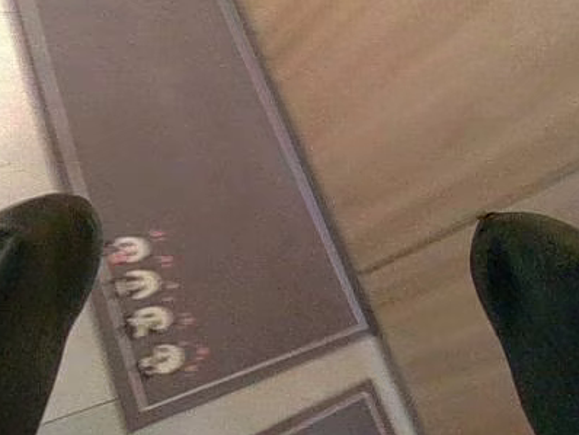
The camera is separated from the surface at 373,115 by 39.5 inches.
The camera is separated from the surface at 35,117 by 32.0 inches.
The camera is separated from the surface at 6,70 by 32.1 inches.
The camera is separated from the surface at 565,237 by 3.4 inches.
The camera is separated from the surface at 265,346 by 34.8 inches.
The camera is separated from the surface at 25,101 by 32.0 inches.
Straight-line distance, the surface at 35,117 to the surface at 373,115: 21.3 inches.
